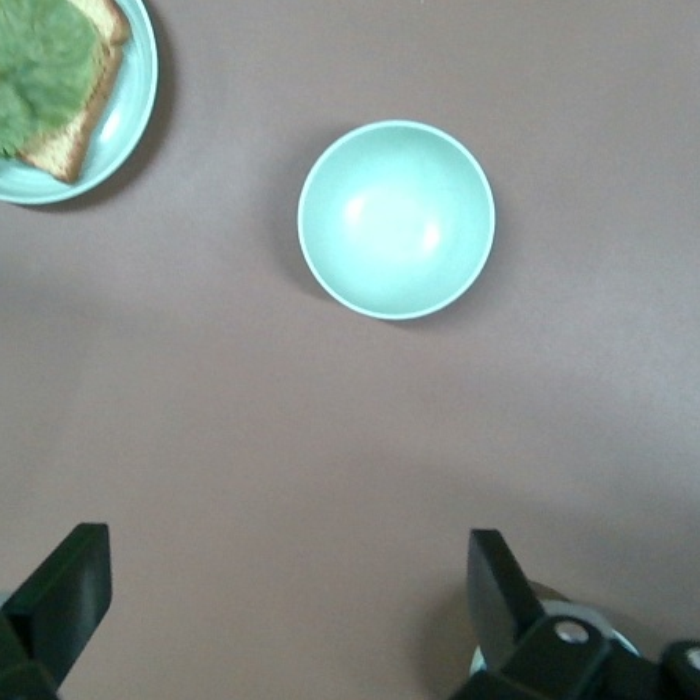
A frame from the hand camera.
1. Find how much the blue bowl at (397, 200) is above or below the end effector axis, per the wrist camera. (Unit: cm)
13.5 centimeters up
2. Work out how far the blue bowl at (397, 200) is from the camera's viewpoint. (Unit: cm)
46.1 centimeters
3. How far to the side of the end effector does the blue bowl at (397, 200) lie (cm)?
6.2 centimeters to the right
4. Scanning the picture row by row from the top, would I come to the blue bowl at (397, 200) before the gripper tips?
yes
